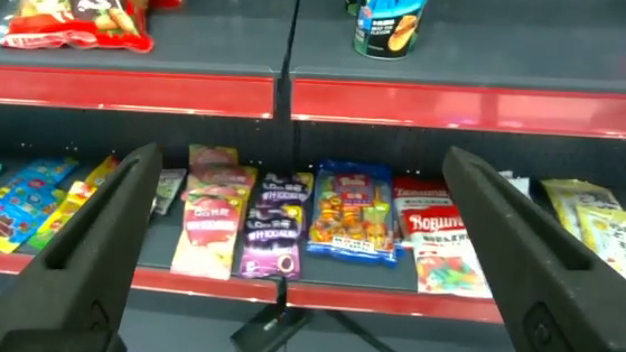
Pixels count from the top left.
How wide must the gripper open to fit around the packets at x=267, y=224 in cm? Answer in JSON.
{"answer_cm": 12}
How far back from the lens is the packets at x=267, y=224 in cm? Answer in JSON.
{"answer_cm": 71}
